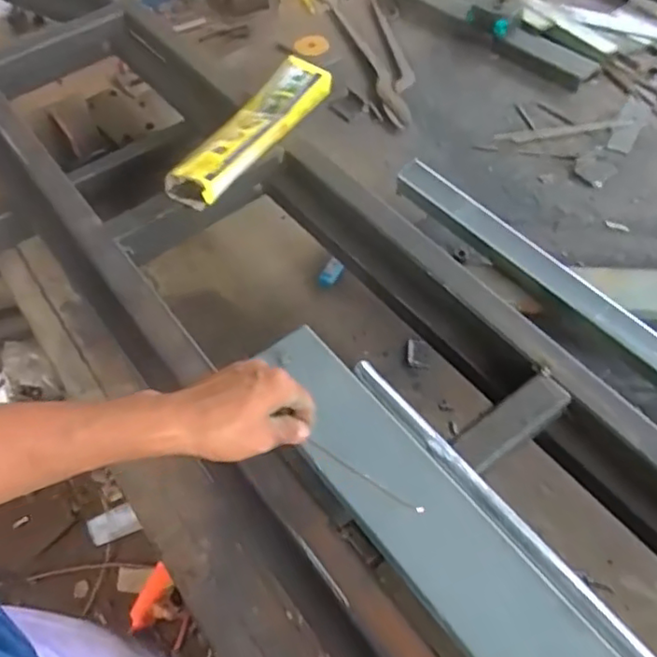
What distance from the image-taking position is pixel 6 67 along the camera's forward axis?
113.5cm

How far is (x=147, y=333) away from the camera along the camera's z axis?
30.20 inches

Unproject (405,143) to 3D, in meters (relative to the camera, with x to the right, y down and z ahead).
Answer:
(0.134, -0.322, 1.096)

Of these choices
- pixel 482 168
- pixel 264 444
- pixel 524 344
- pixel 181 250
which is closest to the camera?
pixel 264 444

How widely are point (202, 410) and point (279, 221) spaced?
60.6cm

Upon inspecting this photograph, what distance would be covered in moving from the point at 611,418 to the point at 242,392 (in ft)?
1.262

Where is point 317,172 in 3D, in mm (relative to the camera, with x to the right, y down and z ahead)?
(-15, -220, 887)

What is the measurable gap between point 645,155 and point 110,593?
134.8 centimetres

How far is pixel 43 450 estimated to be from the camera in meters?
0.406

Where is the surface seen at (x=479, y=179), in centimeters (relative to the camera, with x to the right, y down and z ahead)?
(24.5, -24.2, 102.5)

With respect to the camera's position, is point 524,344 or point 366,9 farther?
point 366,9

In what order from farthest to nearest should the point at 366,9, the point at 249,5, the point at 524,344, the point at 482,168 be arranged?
the point at 249,5 > the point at 366,9 > the point at 482,168 > the point at 524,344

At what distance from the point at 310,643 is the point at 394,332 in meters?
0.402

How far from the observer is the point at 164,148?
1065mm

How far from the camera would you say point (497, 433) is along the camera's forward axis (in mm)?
634

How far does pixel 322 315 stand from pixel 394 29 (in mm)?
742

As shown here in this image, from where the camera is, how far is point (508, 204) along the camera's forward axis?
99.5 cm

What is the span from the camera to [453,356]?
30.36 inches

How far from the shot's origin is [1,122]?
3.229 ft

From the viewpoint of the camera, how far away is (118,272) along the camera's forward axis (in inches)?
31.19

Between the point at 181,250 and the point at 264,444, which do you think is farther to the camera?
the point at 181,250

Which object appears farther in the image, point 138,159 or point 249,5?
point 249,5

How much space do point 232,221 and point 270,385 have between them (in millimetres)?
573
